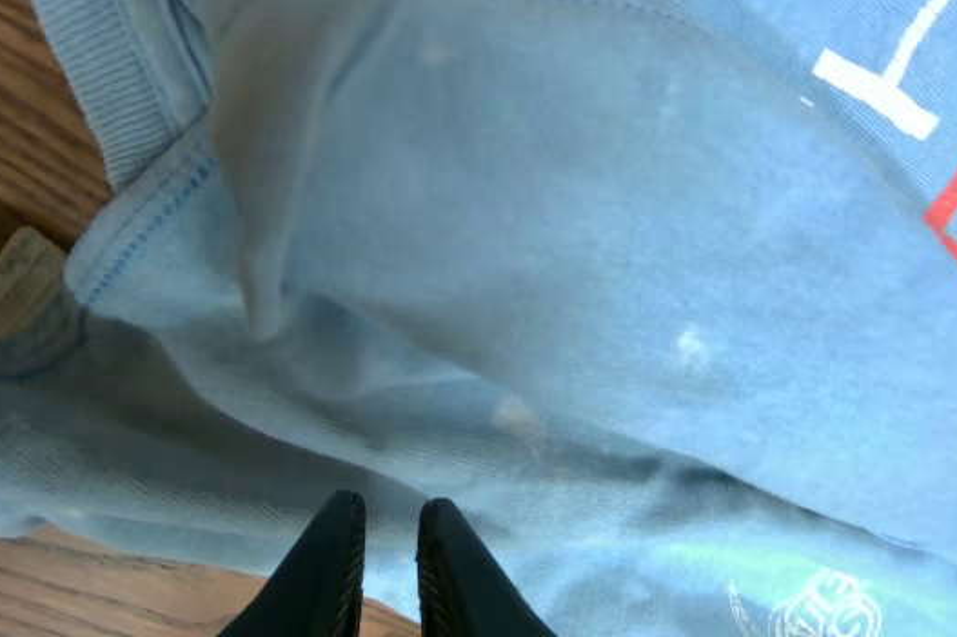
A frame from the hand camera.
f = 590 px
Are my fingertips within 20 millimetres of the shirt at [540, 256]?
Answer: No
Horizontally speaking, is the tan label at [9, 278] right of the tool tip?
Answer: No
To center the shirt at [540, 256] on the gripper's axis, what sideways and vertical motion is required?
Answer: Right 1.2 inches; up 1.2 inches
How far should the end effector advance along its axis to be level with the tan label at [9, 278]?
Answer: 1.5 inches
